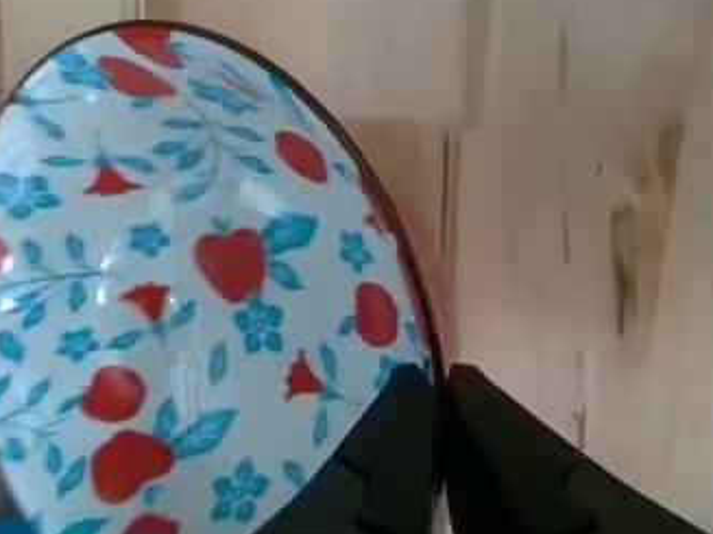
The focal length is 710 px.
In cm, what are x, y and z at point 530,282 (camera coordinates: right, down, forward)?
(4.2, 0.4, 16.9)

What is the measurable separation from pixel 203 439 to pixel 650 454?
4.11 inches

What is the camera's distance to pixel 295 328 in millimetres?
148

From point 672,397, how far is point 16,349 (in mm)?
149

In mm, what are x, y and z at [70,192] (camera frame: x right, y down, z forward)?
(-60, -16, 152)

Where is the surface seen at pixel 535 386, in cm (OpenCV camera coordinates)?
(4.4, 2.9, 17.3)

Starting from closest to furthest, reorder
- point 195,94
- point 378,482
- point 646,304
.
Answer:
point 378,482, point 195,94, point 646,304

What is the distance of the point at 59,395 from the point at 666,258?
0.455 feet

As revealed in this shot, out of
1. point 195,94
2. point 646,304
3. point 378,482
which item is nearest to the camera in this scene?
point 378,482

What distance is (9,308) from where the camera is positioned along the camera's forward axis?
0.515 feet

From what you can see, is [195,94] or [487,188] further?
[487,188]

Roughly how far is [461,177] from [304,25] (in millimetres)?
54

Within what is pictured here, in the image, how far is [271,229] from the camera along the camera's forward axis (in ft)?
0.483

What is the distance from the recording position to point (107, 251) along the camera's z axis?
0.511 ft

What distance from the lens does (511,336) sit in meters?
0.172

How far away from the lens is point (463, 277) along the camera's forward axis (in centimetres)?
17.3

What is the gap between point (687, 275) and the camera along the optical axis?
159mm

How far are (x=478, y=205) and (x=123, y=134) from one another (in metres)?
0.081

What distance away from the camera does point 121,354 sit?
0.158 meters

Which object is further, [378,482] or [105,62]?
[105,62]

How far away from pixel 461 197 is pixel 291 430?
0.222 feet

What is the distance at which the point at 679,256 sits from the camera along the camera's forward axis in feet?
0.522
